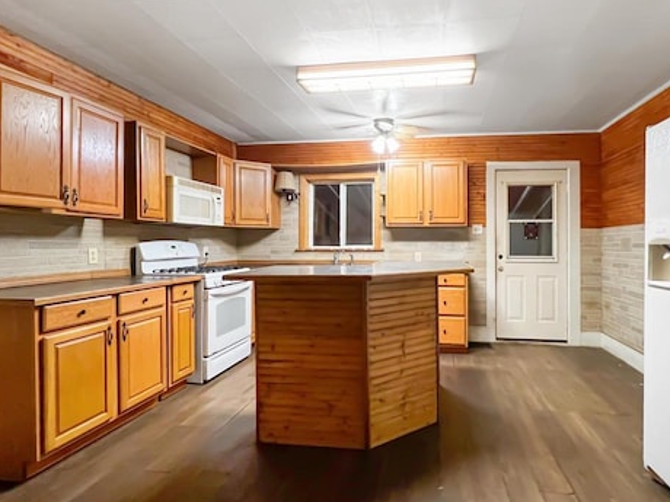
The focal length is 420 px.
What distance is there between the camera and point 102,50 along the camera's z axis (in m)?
3.00

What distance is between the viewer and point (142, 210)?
136 inches

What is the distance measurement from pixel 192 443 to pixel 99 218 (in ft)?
6.00

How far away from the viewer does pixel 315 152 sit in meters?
5.29

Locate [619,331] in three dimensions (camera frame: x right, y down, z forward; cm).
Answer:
(292, 82, 399)

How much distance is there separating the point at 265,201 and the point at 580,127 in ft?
11.9

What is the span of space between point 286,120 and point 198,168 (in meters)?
1.06

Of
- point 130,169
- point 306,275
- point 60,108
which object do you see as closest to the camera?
point 306,275

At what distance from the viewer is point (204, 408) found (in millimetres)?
3133

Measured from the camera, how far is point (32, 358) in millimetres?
2263

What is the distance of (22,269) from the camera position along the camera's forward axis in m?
2.84

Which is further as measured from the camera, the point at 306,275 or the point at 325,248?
the point at 325,248

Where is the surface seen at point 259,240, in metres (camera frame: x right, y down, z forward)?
(-0.91, -0.12, 5.49)

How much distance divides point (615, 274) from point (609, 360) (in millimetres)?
888

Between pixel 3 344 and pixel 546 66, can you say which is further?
pixel 546 66

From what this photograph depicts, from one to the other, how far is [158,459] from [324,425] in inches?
35.7

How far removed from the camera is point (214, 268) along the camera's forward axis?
4487 mm

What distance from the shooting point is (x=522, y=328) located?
4707 mm

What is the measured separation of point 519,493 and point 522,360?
7.84ft

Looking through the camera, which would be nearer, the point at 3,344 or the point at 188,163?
the point at 3,344

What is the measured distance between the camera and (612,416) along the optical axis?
261 cm

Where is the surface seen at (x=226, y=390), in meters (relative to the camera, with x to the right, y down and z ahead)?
(-0.84, 1.12, 3.48)

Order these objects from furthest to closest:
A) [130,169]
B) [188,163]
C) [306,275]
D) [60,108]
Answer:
[188,163] > [130,169] > [60,108] > [306,275]
